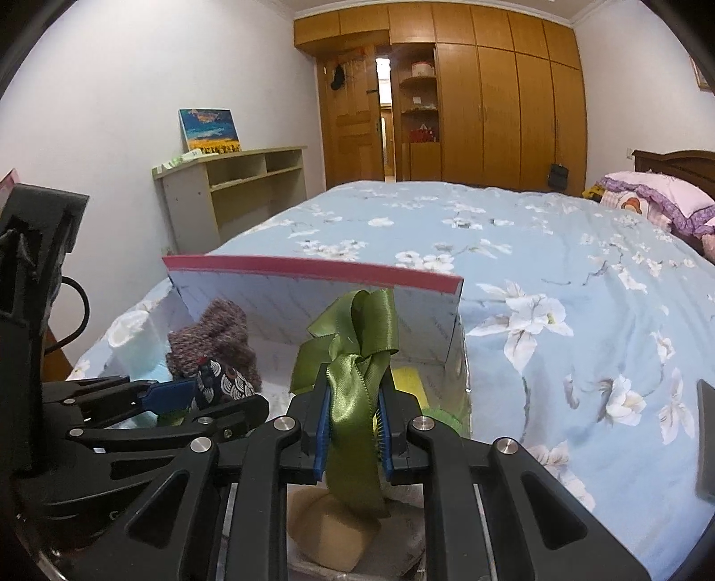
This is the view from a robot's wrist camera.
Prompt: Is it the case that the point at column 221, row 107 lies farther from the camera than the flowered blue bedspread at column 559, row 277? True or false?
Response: True

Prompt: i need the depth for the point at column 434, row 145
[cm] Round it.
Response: 242

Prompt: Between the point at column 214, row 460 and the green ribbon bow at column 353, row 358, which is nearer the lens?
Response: point at column 214, row 460

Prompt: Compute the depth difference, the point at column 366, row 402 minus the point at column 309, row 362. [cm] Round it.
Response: -4

